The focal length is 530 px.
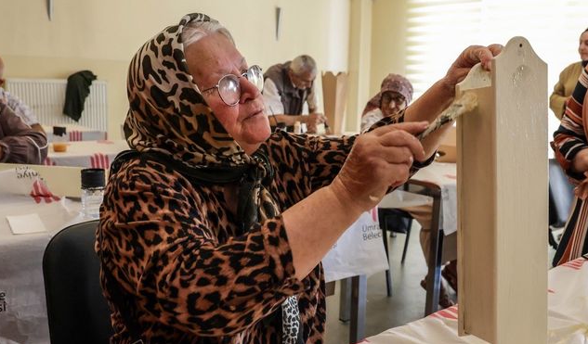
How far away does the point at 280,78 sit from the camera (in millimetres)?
4513

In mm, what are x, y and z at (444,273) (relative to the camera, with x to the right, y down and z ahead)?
(813, 547, 2876)

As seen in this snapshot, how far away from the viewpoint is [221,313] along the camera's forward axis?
2.15ft

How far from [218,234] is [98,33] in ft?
17.4

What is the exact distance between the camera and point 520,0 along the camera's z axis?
602cm

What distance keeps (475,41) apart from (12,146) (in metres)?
5.61

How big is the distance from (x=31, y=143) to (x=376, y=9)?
20.2 ft

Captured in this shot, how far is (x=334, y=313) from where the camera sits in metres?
2.79

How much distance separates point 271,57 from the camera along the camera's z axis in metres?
6.86

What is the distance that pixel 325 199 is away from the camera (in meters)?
0.66

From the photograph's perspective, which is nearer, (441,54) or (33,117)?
(33,117)

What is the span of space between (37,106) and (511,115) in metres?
5.55

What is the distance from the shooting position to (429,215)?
2.75 m

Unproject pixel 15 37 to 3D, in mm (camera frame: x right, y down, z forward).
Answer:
(-2701, -1305, 5151)

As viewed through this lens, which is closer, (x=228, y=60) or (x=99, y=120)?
(x=228, y=60)

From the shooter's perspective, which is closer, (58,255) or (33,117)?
(58,255)

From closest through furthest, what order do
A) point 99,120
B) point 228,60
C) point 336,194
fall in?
point 336,194 → point 228,60 → point 99,120

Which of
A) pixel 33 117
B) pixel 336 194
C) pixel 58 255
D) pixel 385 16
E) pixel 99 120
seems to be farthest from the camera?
pixel 385 16

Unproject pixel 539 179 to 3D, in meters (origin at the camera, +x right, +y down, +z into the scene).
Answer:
(0.33, 0.01, 0.71)

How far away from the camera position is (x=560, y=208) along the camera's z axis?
9.55ft

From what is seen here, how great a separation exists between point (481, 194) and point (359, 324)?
5.19 feet

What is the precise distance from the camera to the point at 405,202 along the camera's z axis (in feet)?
9.71

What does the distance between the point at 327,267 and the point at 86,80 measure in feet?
14.3
